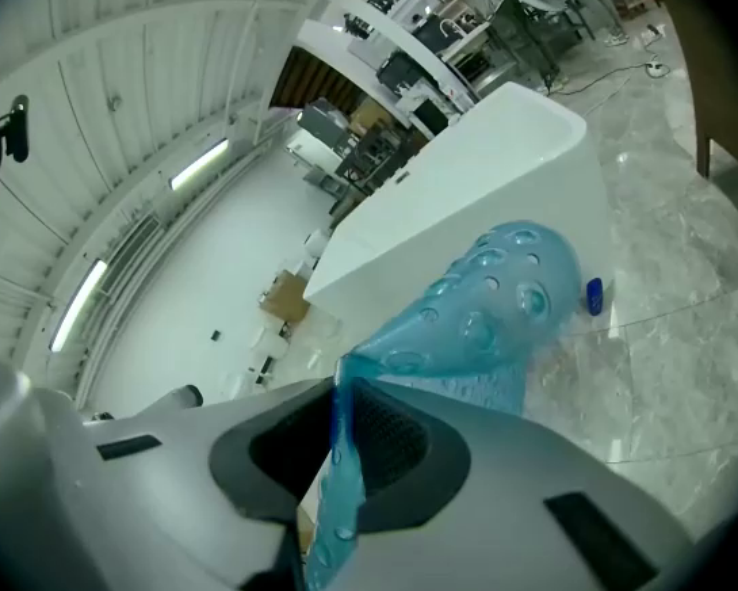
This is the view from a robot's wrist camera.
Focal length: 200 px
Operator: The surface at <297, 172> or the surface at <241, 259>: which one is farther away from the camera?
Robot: The surface at <297, 172>
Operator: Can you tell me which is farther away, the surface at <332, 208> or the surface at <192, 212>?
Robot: The surface at <332, 208>
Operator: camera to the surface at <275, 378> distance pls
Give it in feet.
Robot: About 9.2 feet
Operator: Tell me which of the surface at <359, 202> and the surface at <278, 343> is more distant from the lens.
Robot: The surface at <359, 202>
